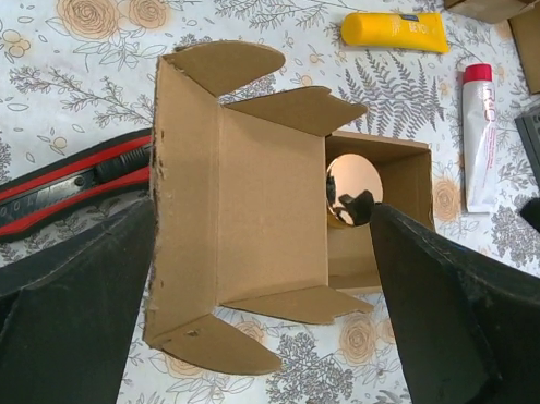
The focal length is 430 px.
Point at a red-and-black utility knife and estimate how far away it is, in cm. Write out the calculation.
Location: (6, 213)
Endpoints: (30, 173), (50, 222)
Apparent size = sqrt((50 - 30)^2 + (222 - 173)^2) = 53 px
Real size ≈ 3.1 cm
Distance from the camera = focal length * real size / apparent size = 430 * 3.1 / 53 = 25.2 cm
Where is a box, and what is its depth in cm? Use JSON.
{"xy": [246, 235], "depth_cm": 22.6}
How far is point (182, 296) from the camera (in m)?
0.179
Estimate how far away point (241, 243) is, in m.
0.223
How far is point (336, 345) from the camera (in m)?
0.345
